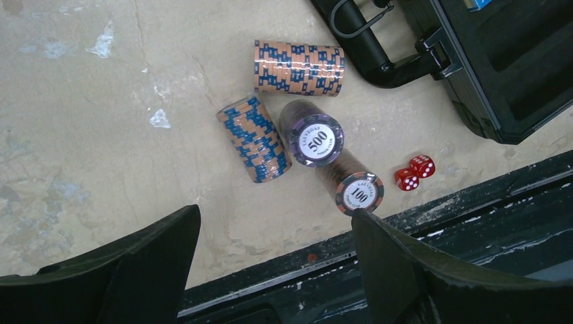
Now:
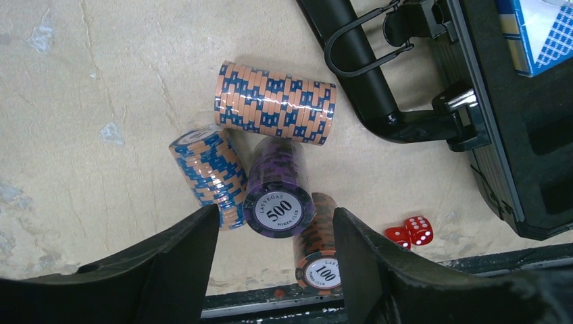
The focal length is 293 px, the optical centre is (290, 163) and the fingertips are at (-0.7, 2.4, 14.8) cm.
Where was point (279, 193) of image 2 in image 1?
[316, 125]
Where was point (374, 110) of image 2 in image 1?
[371, 63]
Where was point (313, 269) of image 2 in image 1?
[349, 193]
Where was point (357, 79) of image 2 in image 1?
[355, 39]
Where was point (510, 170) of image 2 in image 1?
[481, 86]
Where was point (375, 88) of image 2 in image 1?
[369, 45]
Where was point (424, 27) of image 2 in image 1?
out of view
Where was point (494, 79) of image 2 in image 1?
[455, 17]
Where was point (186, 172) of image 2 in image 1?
[233, 132]
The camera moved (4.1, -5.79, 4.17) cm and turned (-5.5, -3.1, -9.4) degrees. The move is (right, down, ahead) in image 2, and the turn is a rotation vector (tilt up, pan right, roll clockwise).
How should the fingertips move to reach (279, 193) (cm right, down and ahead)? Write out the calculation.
Match in image 1: (316, 125)
Lens distortion: small
Without the rotation = (316, 125) rotated by (5.5, 3.1, 9.4) degrees = (341, 102)
Disparity in y = 102 - 193 = -91 px
Pixels from centre = 102 - 163 = -61 px
Depth = (focal length * move down - pixels from centre * move ahead) / disparity = (293 * (-5.79) - (-61) * 4.17) / (-91) = (-1696.47 - (-254.37)) / (-91) = -1442.1 / (-91) = 15.8 cm
Right of the camera = (x - centre x) * depth / focal length = (279 - 290) * 15.8 / 293 = -0.6 cm
Down from the camera = (y - centre y) * depth / focal length = (193 - 163) * 15.8 / 293 = 1.6 cm
Offset = (right, down, depth) - fingertips = (-0.6, 1.6, 15.8) - (-0.7, 2.4, 14.8) = (0.1, -0.8, 1.0) cm
Is that point where the fingertips would close? maybe
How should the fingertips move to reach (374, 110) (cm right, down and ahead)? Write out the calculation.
Match in image 1: (371, 63)
Lens distortion: small
Without the rotation = (371, 63) rotated by (5.5, 3.1, 9.4) degrees = (410, 45)
Disparity in y = 45 - 110 = -65 px
Pixels from centre = 45 - 163 = -118 px
Depth = (focal length * move down - pixels from centre * move ahead) / disparity = (293 * (-5.79) - (-118) * 4.17) / (-65) = (-1696.47 - (-492.06)) / (-65) = -1204.41 / (-65) = 18.5 cm
Right of the camera = (x - centre x) * depth / focal length = (374 - 290) * 18.5 / 293 = 5.3 cm
Down from the camera = (y - centre y) * depth / focal length = (110 - 163) * 18.5 / 293 = -3.3 cm
Offset = (right, down, depth) - fingertips = (5.3, -3.3, 18.5) - (-0.7, 2.4, 14.8) = (6.0, -5.7, 3.7) cm
Is that point where the fingertips would close? no
